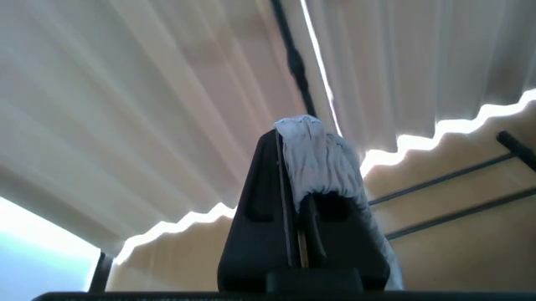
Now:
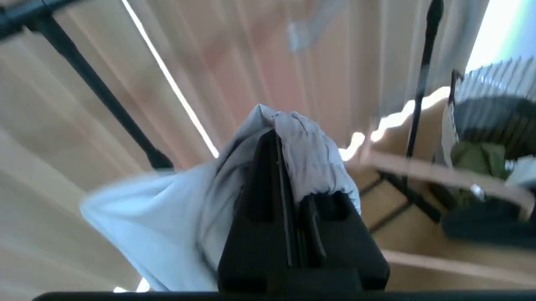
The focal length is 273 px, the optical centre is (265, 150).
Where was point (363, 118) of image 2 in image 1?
[502, 80]
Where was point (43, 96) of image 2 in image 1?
[203, 14]
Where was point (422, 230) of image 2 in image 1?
out of view
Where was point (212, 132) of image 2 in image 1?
[331, 69]
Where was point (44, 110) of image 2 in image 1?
[202, 27]
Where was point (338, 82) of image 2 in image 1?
[482, 29]
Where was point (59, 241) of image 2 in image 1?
[190, 148]
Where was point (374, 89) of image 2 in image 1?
[530, 44]
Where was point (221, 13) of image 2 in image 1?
out of view
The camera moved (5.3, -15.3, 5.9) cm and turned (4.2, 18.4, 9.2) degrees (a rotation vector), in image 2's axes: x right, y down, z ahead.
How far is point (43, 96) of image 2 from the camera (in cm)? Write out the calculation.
Match in image 1: (203, 14)
Lens distortion: small
With the camera's turn undone = (203, 14) rotated by (-4.2, -18.4, -9.2) degrees = (81, 40)
Shift in y = 40 - 96 = -56 px
Pixels from centre = 40 - 150 = -110 px
Depth = (focal length × move down - pixels from centre × move ahead) / shift = (273 × (-15.3) - (-110) × 5.9) / (-56) = (-4176.9 - (-649)) / (-56) = -3527.9 / (-56) = 63.0 cm
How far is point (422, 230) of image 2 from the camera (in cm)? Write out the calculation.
Match in image 1: out of view, so can't triangulate
Depth by eye ≈ 105.1 cm
